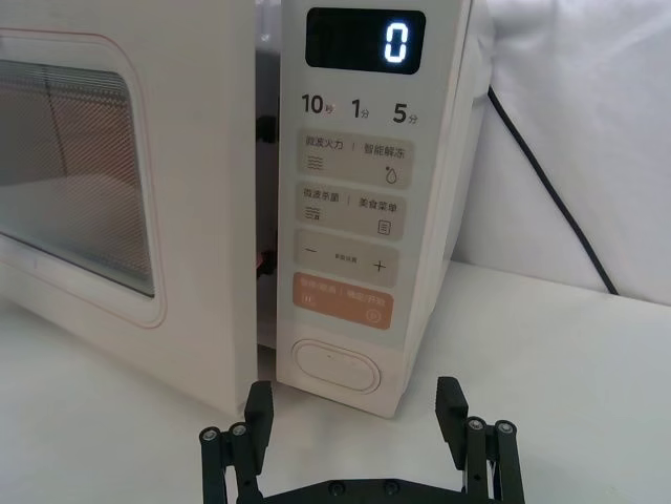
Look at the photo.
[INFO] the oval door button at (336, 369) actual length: 56 mm.
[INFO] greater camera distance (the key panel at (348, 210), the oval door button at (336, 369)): The oval door button.
